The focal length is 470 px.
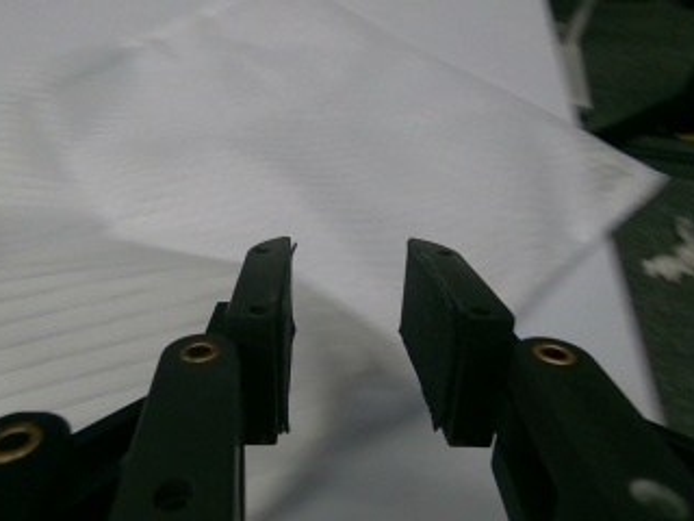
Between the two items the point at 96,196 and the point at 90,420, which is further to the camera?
the point at 96,196

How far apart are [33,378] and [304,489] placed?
0.09m

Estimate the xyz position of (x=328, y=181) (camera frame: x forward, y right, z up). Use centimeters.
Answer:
(20.1, -0.8, 3.4)

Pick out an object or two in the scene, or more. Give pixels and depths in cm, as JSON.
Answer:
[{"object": "white fabric", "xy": [176, 183], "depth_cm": 19.6}]

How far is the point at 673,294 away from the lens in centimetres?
107.7

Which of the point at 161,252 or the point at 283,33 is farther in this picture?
the point at 283,33

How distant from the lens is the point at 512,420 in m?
0.07

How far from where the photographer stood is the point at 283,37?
26.5 centimetres

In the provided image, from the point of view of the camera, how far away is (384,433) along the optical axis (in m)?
0.14

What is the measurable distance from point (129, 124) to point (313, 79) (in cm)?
9.5

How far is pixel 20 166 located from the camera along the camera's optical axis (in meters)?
0.20

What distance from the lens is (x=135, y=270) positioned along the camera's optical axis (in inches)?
6.62

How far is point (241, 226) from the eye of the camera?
183 millimetres

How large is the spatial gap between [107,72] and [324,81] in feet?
0.39

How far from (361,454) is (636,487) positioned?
3.79 inches

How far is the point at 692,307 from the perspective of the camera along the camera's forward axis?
3.473 ft

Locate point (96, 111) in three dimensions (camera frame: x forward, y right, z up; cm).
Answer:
(22.6, -12.6, 7.5)

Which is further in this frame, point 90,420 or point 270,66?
point 270,66
